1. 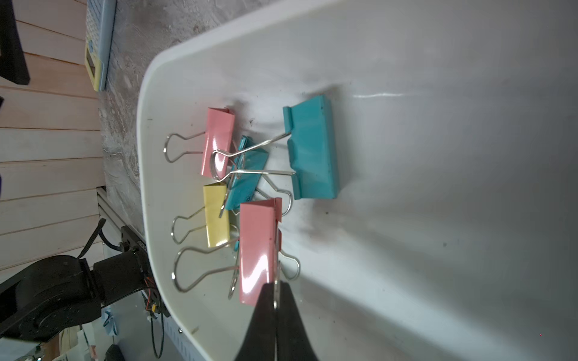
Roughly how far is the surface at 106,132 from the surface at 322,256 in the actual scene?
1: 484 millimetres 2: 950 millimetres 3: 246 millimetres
1
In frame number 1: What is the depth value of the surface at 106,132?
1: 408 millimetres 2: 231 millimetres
1
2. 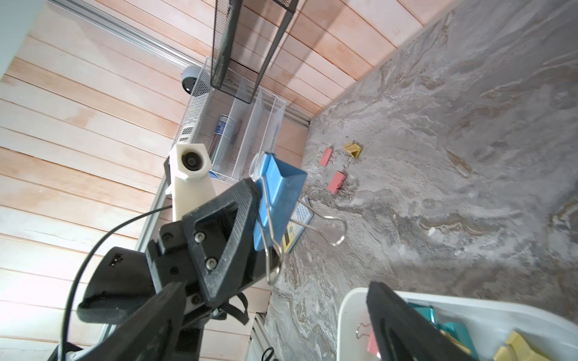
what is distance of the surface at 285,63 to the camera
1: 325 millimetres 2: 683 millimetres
2
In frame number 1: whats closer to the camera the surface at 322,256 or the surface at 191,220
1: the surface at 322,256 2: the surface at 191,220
1
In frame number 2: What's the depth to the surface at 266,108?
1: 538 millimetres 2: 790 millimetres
2
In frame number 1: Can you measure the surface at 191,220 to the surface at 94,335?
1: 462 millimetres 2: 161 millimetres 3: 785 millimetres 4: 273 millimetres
3
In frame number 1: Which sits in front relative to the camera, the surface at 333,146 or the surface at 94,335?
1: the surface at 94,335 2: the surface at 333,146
2
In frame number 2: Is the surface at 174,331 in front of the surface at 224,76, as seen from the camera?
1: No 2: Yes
2
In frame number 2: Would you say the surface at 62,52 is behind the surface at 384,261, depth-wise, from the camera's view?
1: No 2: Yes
2
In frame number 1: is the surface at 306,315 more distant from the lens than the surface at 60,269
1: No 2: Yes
1
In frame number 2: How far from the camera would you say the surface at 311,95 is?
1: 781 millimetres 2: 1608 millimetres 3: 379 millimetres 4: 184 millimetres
1
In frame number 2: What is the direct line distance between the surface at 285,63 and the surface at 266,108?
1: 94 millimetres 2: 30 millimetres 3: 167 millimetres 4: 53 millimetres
3
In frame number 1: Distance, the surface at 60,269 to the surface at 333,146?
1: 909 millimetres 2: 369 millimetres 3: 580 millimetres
2
